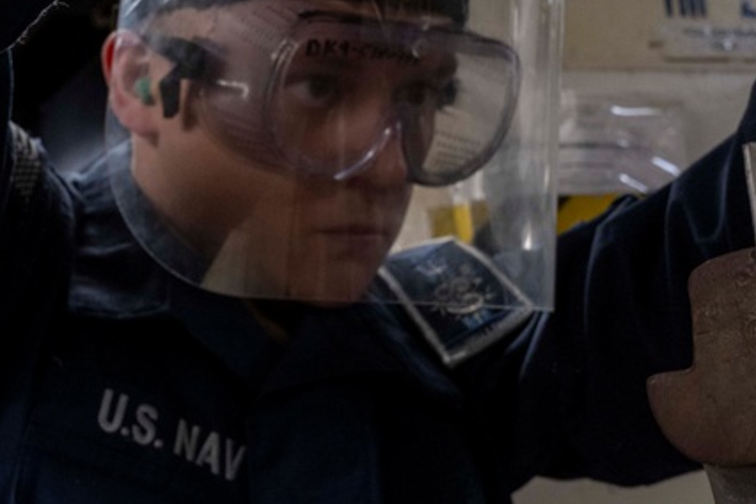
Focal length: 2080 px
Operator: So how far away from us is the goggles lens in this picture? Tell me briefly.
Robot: About 0.905 m.
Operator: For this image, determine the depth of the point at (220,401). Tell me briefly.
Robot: Maybe 0.902 m.
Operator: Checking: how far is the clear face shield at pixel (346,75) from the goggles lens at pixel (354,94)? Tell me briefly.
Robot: roughly 0.009 m
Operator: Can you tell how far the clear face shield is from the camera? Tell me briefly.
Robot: About 0.902 m from the camera.
